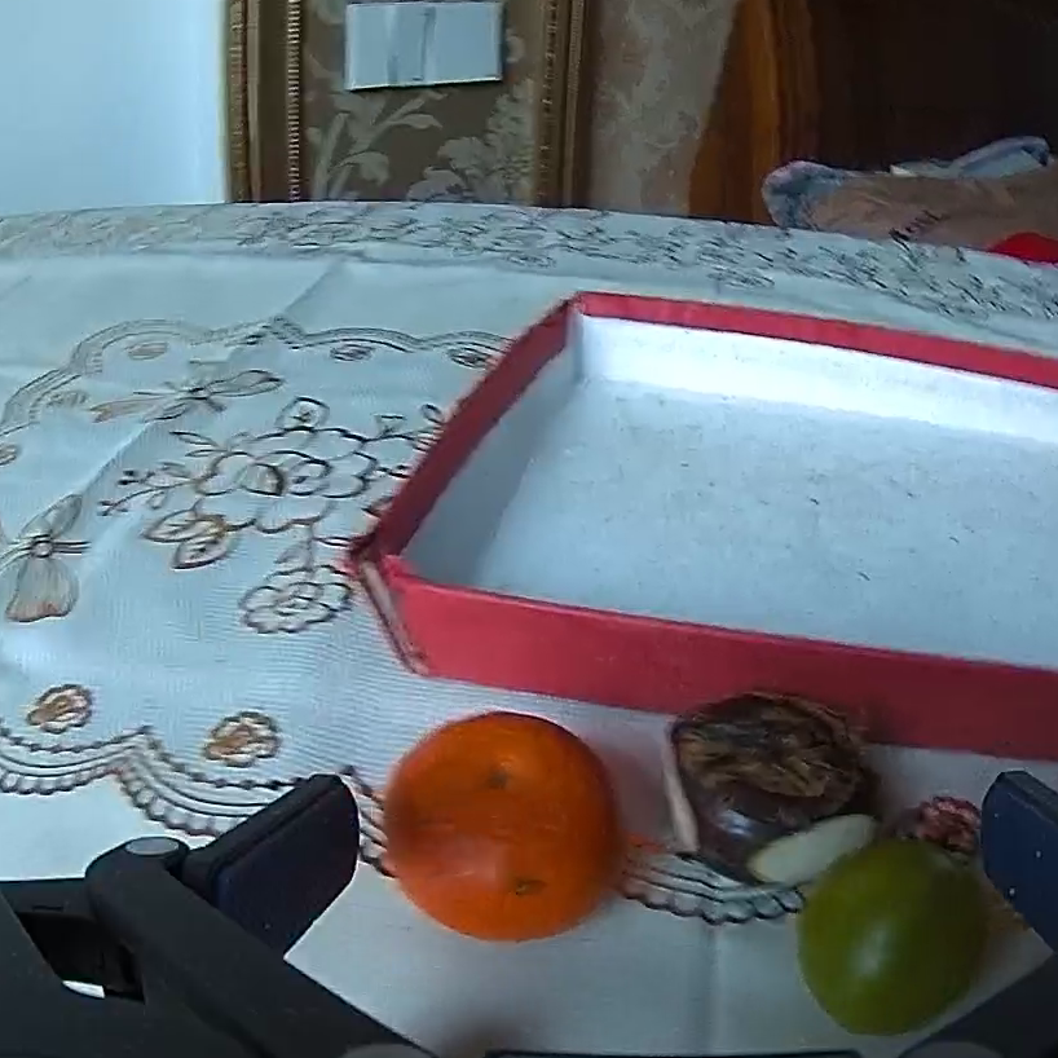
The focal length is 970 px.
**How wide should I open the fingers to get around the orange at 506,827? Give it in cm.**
4

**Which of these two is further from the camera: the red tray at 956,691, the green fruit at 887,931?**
red tray

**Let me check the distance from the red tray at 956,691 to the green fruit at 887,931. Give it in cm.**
7

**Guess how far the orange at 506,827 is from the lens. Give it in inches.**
6

